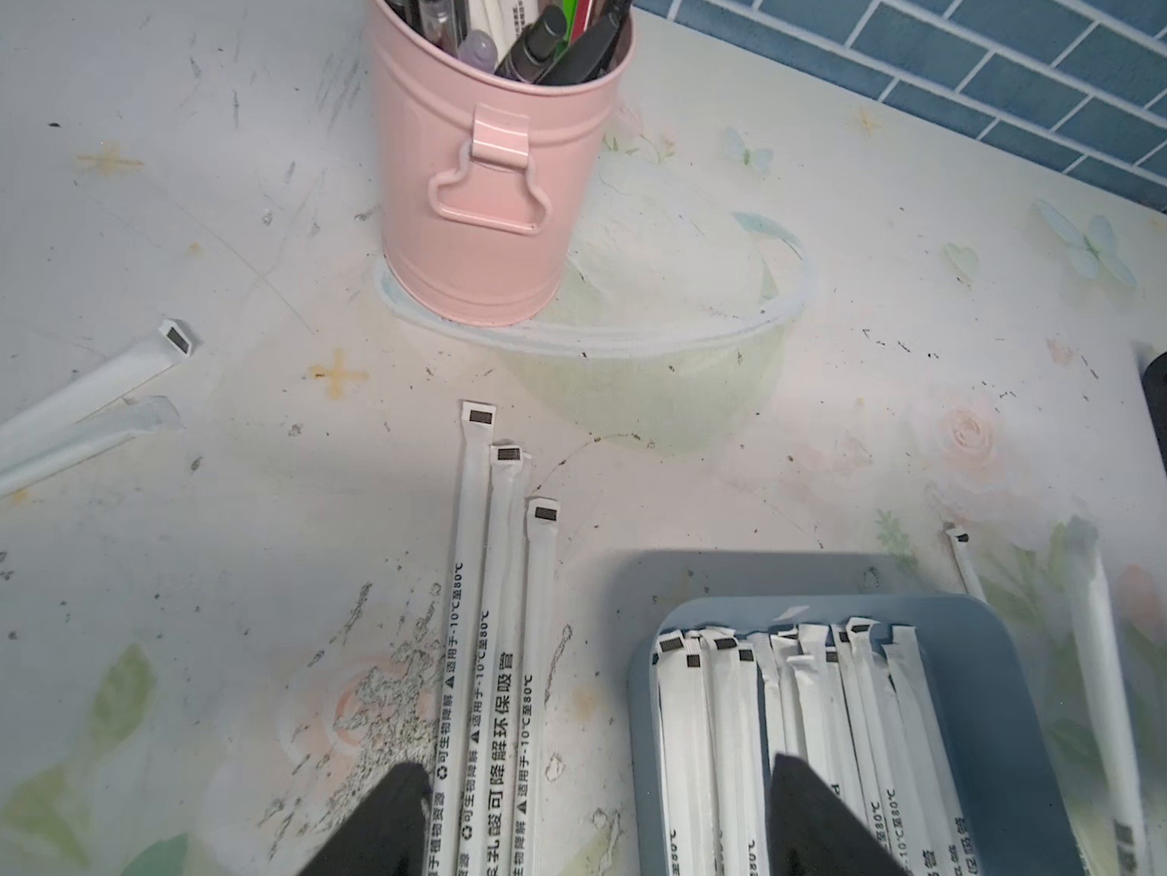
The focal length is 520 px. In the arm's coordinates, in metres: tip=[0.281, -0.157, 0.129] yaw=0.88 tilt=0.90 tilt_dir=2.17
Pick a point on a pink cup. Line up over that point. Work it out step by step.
Pink cup: at (486, 146)
Spot straight below the gripper: (497, 731)
Error right in the image ~ -0.029 m
Error up in the image ~ 0.165 m
Image right, in the arm's axes = (cos(yaw), sin(yaw)) = (cos(0.88), sin(0.88)) = (0.637, 0.771)
Image up, in the arm's axes = (-sin(yaw), cos(yaw)) = (-0.771, 0.637)
Move = error right * image right + error up * image up = -0.029 * (0.637, 0.771) + 0.165 * (-0.771, 0.637) = (-0.146, 0.083) m
Target = tip + move = (0.281, -0.157) + (-0.146, 0.083) = (0.135, -0.074) m
Length of the move = sqrt((-0.146)**2 + 0.083**2) = 0.168 m
Lined up already (within 0.02 m)? 0.168 >= 0.02, so no
